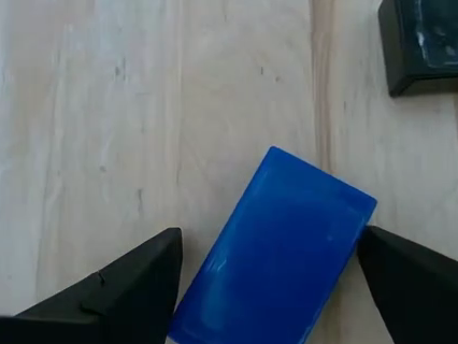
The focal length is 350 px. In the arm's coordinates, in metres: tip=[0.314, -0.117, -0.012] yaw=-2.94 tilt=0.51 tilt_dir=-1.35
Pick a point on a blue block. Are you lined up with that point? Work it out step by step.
Blue block: pixel (255, 298)
Going straight down, the gripper lands at: (270, 238)
Error right in the picture ≈ -0.005 m
Error up in the picture ≈ -0.015 m
Picture right, in the arm's axes = (cos(yaw), sin(yaw)) = (cos(-2.94), sin(-2.94)) = (-0.980, -0.200)
Picture up, in the arm's axes = (-sin(yaw), cos(yaw)) = (0.200, -0.980)
Move = error right · picture right + error up · picture up = -0.005 · (-0.980, -0.200) + (-0.015) · (0.200, -0.980) = (0.002, 0.016) m
New position = tip + move = (0.314, -0.117) + (0.002, 0.016) = (0.316, -0.101) m
Length of the move = √(0.002² + 0.016²) = 0.016 m
Lined up (within 0.02 m)? 0.016 < 0.02, so yes
